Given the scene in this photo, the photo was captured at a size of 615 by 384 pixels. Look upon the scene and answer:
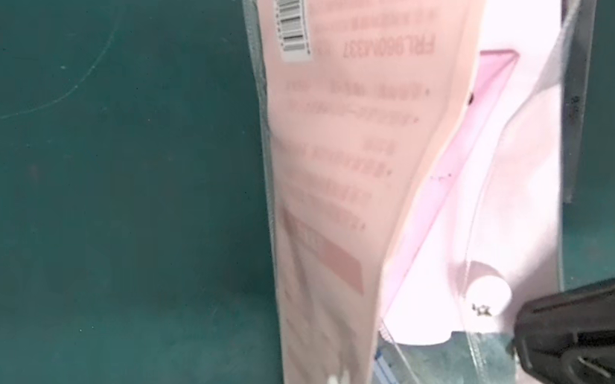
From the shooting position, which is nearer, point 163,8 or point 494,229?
point 494,229

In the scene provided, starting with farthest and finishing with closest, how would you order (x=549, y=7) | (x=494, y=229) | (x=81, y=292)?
(x=81, y=292), (x=494, y=229), (x=549, y=7)

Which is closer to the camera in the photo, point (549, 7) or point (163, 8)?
point (549, 7)

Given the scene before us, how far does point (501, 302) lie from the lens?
0.431ft

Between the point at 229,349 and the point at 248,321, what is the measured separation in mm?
10

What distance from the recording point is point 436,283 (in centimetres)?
13.3

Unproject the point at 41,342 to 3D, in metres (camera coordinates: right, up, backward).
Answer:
(-0.084, -0.044, -0.169)

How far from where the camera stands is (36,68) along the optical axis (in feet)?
0.568

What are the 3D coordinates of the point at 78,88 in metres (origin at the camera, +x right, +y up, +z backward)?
(-0.077, 0.033, -0.174)

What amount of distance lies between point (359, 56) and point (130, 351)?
0.125m

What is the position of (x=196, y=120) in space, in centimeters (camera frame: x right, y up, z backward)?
(-3.8, 2.4, -17.6)

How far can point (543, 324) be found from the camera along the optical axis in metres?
0.125

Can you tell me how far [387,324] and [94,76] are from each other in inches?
4.87

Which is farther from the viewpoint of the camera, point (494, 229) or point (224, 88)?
point (224, 88)

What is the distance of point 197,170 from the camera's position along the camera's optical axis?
17.6cm

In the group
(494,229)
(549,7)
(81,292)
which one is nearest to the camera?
(549,7)

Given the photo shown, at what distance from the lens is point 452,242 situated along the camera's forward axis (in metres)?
0.132

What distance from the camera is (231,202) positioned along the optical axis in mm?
176

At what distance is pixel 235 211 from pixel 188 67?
0.165ft

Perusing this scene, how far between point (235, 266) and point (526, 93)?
10.7 cm

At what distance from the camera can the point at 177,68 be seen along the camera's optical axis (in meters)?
0.177

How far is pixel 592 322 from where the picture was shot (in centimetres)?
11.3
